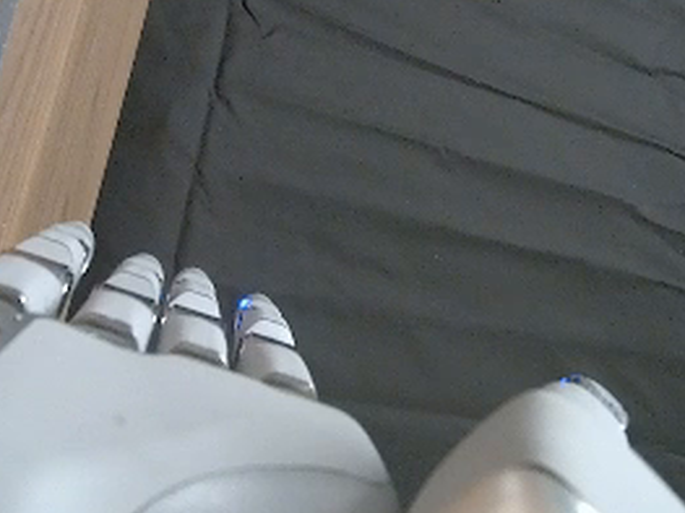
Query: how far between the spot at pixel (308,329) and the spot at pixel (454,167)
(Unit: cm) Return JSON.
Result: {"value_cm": 25.2}
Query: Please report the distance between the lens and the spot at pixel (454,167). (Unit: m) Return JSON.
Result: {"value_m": 0.703}
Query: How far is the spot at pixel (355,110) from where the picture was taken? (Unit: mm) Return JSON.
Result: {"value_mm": 659}
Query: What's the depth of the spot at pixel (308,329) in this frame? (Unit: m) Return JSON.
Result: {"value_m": 0.649}
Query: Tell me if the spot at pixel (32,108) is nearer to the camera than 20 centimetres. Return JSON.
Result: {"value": false}
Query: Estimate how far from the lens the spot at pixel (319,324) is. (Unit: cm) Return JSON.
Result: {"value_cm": 65.4}
